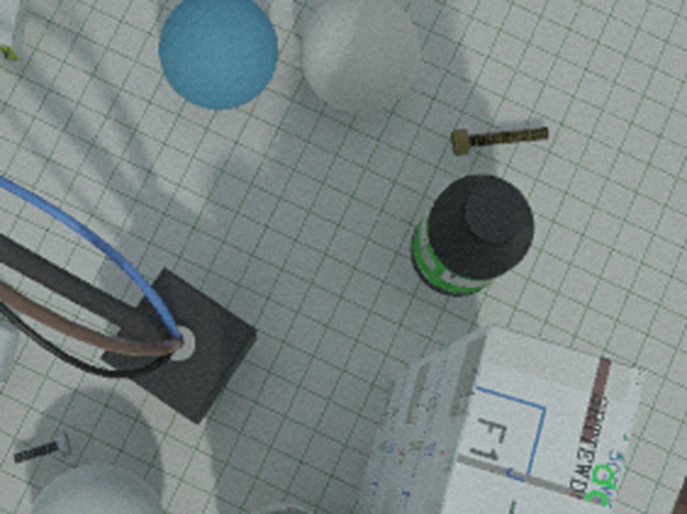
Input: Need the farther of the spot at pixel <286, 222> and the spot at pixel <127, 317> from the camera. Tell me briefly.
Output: The spot at pixel <286, 222> sits farther back.
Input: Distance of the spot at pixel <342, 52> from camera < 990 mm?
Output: Yep
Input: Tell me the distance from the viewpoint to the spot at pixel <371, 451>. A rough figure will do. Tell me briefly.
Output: The spot at pixel <371, 451> sits about 672 mm away.
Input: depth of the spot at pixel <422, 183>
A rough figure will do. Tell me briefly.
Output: 699 mm, roughly.
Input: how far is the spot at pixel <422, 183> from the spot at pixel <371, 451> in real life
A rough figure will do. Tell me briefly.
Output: Straight line: 156 mm.
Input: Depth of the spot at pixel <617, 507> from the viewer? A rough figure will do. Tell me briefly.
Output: Approximately 679 mm.
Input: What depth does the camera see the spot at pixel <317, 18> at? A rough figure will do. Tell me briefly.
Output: Around 656 mm.
